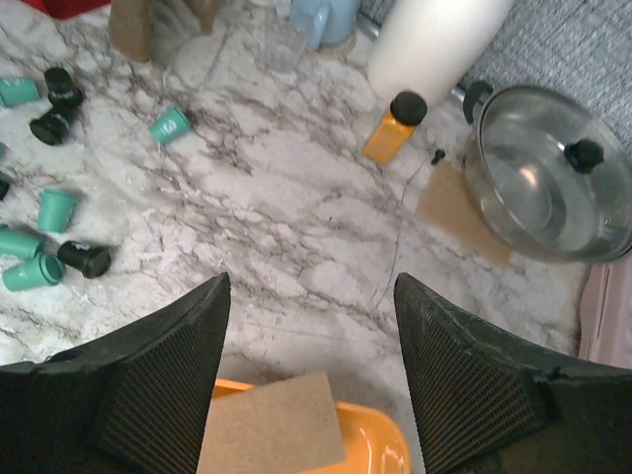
Q: Which of the capsules at (x=56, y=209) or the tan card at (x=272, y=430) does not have the other one to its right, from the camera's view?
(1) the tan card (2) the capsules
A: (1) the tan card
Q: For a person facing the camera, which one is on their left, the capsules at (x=56, y=209) or the tan card at (x=272, y=430)?
(1) the tan card (2) the capsules
A: (1) the tan card
